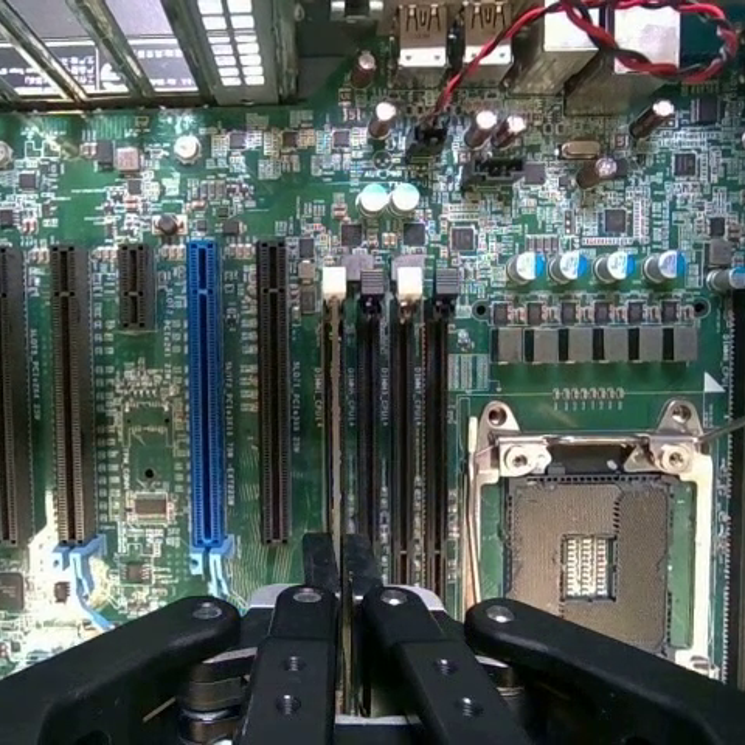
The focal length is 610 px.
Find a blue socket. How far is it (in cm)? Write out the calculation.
Position in the image: (204, 388)
Edges: (202, 239), (208, 551)
Size in the image = √((208 − 202)² + (551 − 239)²) = 312 px
Real size ≈ 9.0 cm
Depth = focal length × real size / size in the image = 610 × 9.0 / 312 = 17.6 cm
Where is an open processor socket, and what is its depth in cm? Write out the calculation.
Position in the image: (584, 528)
Edges: (467, 538), (711, 538)
Size in the image = 711 − 467 = 244 px
Real size ≈ 7.6 cm
Depth = focal length × real size / size in the image = 610 × 7.6 / 244 = 19.0 cm
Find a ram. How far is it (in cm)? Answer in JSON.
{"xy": [336, 443], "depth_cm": 18.3}
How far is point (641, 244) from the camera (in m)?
0.181
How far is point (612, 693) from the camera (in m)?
0.085
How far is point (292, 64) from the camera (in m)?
0.163
